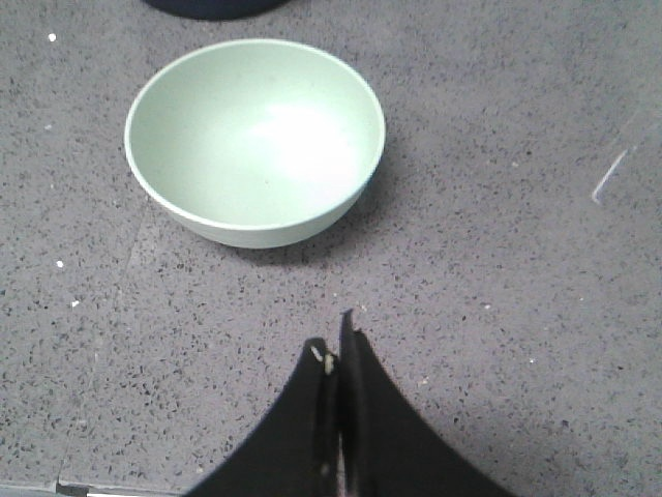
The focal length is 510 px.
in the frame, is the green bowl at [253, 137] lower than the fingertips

No.

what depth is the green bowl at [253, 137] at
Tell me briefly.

That's 0.329 metres.

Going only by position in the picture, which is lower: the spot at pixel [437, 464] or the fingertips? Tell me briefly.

In the picture, the spot at pixel [437, 464] appears lower than the fingertips.

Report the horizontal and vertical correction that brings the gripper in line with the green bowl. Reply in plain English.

0.052 metres to the left and 0.016 metres up, then it's aligned.

